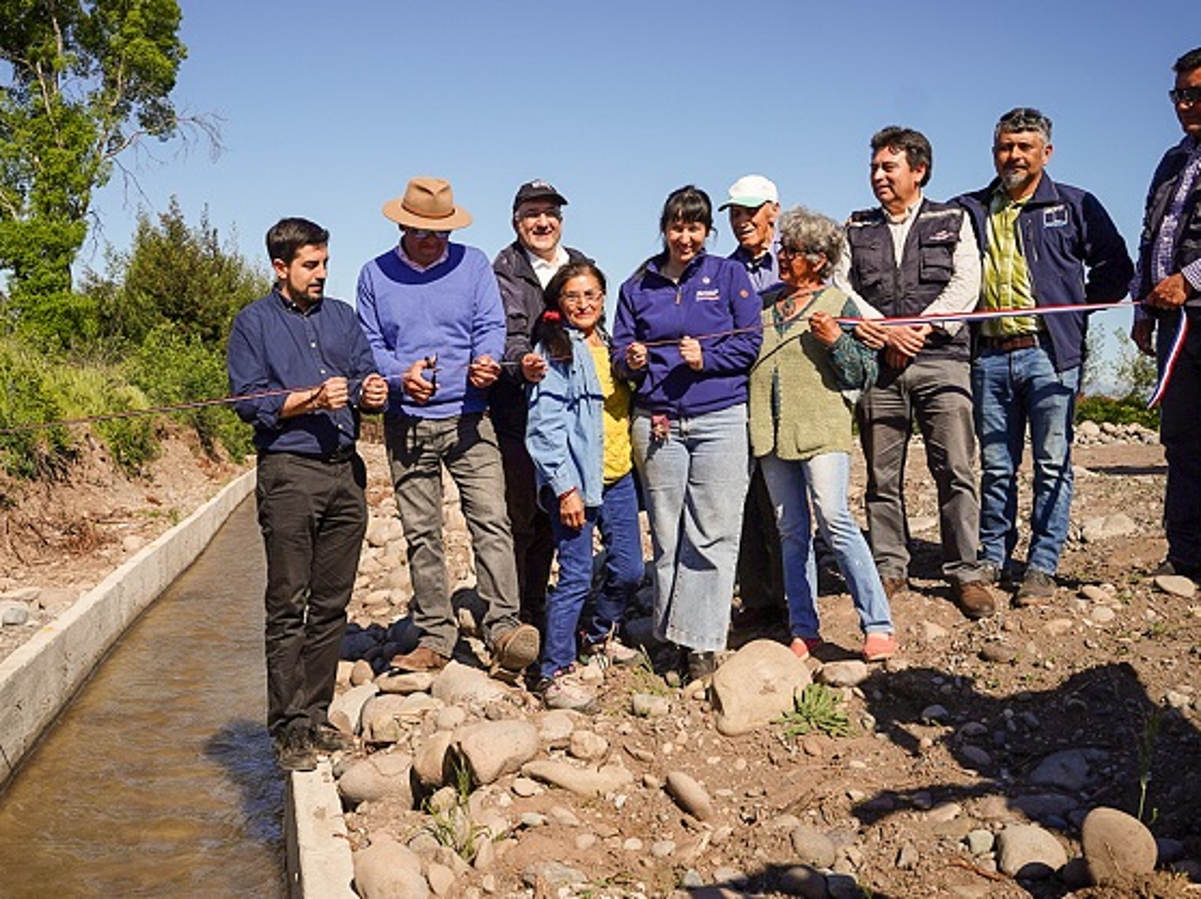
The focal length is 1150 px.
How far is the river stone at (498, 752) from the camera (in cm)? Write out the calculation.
Edge pixels: (465, 762), (536, 728)
True span ≈ 29.1 cm
Span in pixels = √((536 − 465)² + (762 − 728)²) = 79 px
Depth = focal length × true span / span in pixels = 1150 × 29.1 / 79 = 423.6 cm
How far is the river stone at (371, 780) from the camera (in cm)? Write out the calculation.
Edge pixels: (337, 780), (411, 780)
True span ≈ 28.8 cm
Span in pixels = 411 − 337 = 74 px
Depth = focal length × true span / span in pixels = 1150 × 28.8 / 74 = 447.6 cm
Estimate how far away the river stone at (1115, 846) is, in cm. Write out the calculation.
Edge pixels: (1111, 808), (1112, 886)
True span ≈ 20.2 cm
Span in pixels = √((1112 − 1111)² + (886 − 808)²) = 78 px
Depth = focal length × true span / span in pixels = 1150 × 20.2 / 78 = 297.8 cm
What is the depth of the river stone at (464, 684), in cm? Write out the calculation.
Edge pixels: (434, 677), (506, 695)
True span ≈ 33.0 cm
Span in pixels = √((506 − 434)² + (695 − 677)²) = 74 px
Depth = focal length × true span / span in pixels = 1150 × 33.0 / 74 = 512.8 cm
